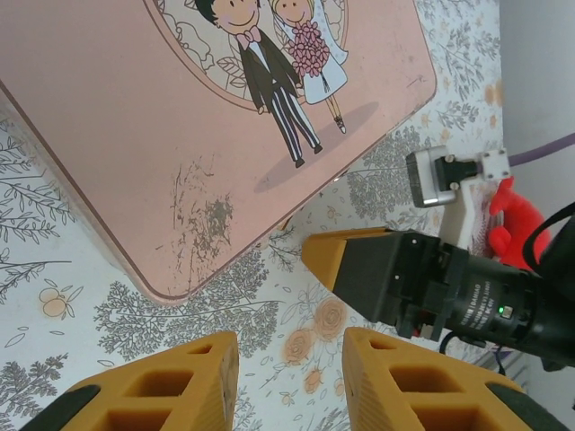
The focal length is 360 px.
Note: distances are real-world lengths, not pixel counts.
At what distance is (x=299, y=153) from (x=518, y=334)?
189mm

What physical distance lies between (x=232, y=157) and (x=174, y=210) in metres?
0.04

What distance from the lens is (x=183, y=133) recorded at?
14.3cm

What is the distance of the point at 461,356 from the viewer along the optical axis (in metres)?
0.47

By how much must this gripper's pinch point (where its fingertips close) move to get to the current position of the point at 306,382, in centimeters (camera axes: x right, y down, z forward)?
(1.8, 10.8, 21.0)

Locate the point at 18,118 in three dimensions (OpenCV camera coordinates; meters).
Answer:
(-0.085, -0.031, 0.112)

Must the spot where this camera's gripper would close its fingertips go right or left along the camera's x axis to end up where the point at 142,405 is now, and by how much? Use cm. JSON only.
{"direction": "left", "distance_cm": 2.5}

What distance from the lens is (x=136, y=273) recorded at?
0.13 meters

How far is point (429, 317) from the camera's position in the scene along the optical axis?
0.22 m

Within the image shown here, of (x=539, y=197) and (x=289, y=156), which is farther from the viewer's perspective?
(x=539, y=197)

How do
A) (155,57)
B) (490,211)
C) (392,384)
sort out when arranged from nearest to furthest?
(392,384) → (155,57) → (490,211)

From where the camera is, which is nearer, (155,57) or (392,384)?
(392,384)

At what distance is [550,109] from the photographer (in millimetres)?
547

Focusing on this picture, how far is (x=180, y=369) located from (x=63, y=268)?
0.16 metres

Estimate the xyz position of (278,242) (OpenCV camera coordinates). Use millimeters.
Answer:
(-4, 22, 282)

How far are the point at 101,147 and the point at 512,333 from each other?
0.853 ft

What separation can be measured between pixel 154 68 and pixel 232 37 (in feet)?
0.13

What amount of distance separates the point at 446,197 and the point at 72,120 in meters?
0.22

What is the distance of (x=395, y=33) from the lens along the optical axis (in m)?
0.23

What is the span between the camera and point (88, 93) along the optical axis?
12.3cm

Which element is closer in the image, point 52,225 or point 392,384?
point 392,384

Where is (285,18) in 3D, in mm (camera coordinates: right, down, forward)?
(1, -97, 173)

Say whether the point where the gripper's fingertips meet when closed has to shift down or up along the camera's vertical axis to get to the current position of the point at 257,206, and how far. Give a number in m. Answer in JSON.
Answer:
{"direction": "up", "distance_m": 0.039}

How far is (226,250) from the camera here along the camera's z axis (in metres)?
0.16

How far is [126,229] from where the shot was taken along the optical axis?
0.430ft

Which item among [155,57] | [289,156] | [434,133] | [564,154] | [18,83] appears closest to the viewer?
[18,83]

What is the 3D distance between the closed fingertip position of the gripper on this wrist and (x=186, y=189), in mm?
79
